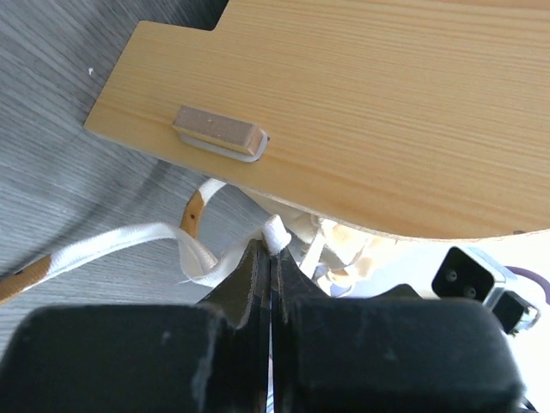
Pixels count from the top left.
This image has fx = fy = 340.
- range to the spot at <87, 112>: 6.2 inches
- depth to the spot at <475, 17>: 4.6 inches
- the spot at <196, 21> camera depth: 7.9 inches
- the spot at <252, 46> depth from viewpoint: 5.6 inches
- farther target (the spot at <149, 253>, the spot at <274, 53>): the spot at <149, 253>
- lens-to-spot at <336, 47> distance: 5.1 inches
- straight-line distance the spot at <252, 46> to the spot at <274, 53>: 0.4 inches
